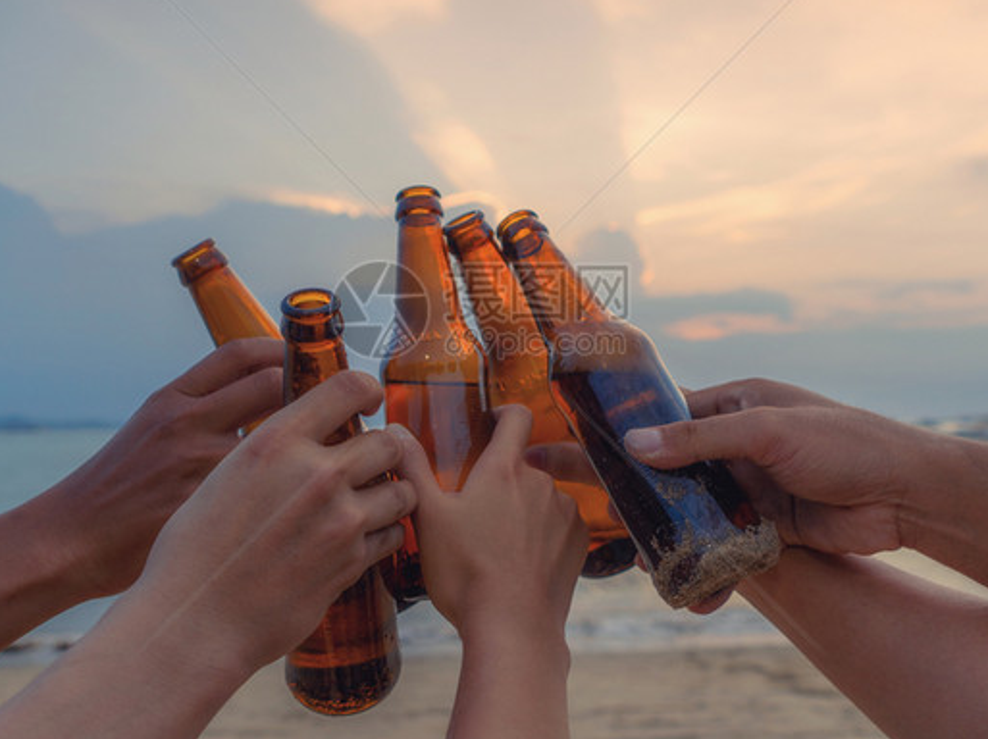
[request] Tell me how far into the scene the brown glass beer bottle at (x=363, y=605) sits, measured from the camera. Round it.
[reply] approximately 0.51m
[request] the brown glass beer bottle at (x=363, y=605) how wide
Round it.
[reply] approximately 0.07m
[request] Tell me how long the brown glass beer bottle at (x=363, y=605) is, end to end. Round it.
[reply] approximately 0.22m
